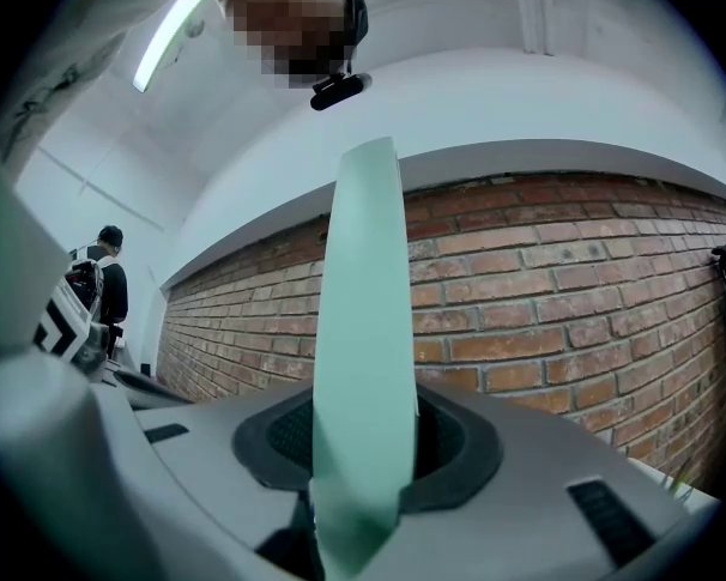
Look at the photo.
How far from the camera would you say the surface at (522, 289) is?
28.8 centimeters.
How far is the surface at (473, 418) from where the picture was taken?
5.4 centimeters.
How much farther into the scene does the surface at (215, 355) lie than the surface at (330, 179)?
21.8 centimeters.
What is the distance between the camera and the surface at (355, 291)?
10.1 centimeters.
